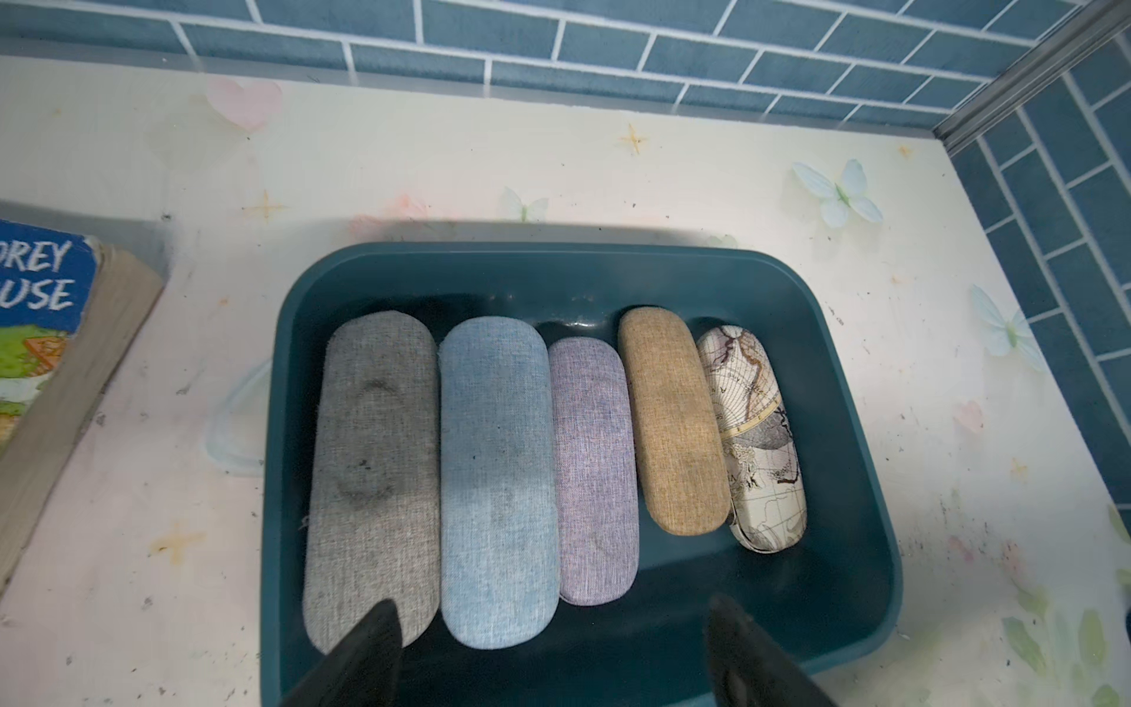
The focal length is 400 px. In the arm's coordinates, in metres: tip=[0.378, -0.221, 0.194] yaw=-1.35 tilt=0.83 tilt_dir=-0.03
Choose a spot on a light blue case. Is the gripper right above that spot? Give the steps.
Light blue case: at (496, 403)
Where the gripper would land: (499, 560)
Error right in the picture ≈ -0.005 m
Error up in the picture ≈ 0.071 m
Picture right, in the arm's axes = (cos(yaw), sin(yaw)) = (cos(-1.35), sin(-1.35)) = (0.219, -0.976)
Picture up, in the arm's axes = (-sin(yaw), cos(yaw)) = (0.976, 0.219)
Move = error right · picture right + error up · picture up = -0.005 · (0.219, -0.976) + 0.071 · (0.976, 0.219) = (0.068, 0.020) m
New position = tip + move = (0.378, -0.221) + (0.068, 0.020) = (0.446, -0.201) m
Length of the move = √(0.068² + 0.020²) = 0.071 m
Lined up (within 0.02 m)? 0.071 ≥ 0.02, so no
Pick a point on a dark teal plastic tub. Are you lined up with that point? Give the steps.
Dark teal plastic tub: at (822, 592)
Where the gripper would land: (499, 560)
Error right in the picture ≈ 0.221 m
Error up in the picture ≈ -0.028 m
Picture right, in the arm's axes = (cos(yaw), sin(yaw)) = (cos(-1.35), sin(-1.35)) = (0.219, -0.976)
Picture up, in the arm's axes = (-sin(yaw), cos(yaw)) = (0.976, 0.219)
Move = error right · picture right + error up · picture up = 0.221 · (0.219, -0.976) + (-0.028) · (0.976, 0.219) = (0.021, -0.222) m
New position = tip + move = (0.378, -0.221) + (0.021, -0.222) = (0.399, -0.443) m
Length of the move = √(0.021² + (-0.222)²) = 0.223 m
Lined up (within 0.02 m)? 0.223 ≥ 0.02, so no
